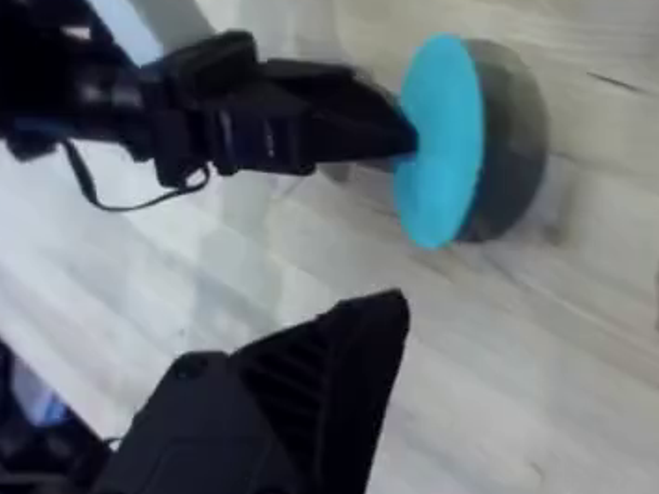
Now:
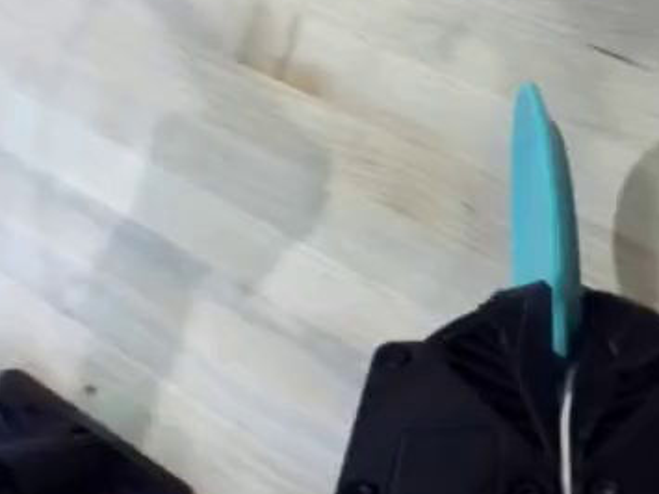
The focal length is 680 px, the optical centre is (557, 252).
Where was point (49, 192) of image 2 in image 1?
[153, 252]
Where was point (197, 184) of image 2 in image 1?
[258, 241]
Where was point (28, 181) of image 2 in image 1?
[138, 242]
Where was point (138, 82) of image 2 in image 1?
hidden
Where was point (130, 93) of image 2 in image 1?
hidden
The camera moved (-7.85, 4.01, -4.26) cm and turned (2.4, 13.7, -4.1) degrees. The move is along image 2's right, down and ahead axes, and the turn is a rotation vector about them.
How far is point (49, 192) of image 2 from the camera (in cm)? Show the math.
In image 1: (153, 252)
Lens distortion: small
Without the rotation = (153, 252) rotated by (-2.4, -13.7, 4.1) degrees = (-109, 242)
Parallax in x = -109 - 49 = -158 px
Pixels from centre = -109 - 557 = -666 px
Depth = (focal length * move right - pixels from centre * move ahead) / parallax = (680 * (-7.85) - (-666) * (-4.26)) / (-158) = (-5338 - 2837.16) / (-158) = -8175.16 / (-158) = 51.7 cm
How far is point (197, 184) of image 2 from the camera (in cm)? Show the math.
In image 1: (258, 241)
Lens distortion: small
Without the rotation = (258, 241) rotated by (-2.4, -13.7, 4.1) degrees = (38, 239)
Parallax in x = 38 - 197 = -159 px
Pixels from centre = 38 - 557 = -519 px
Depth = (focal length * move right - pixels from centre * move ahead) / parallax = (680 * (-7.85) - (-519) * (-4.26)) / (-159) = (-5338 - 2210.94) / (-159) = -7548.94 / (-159) = 47.5 cm
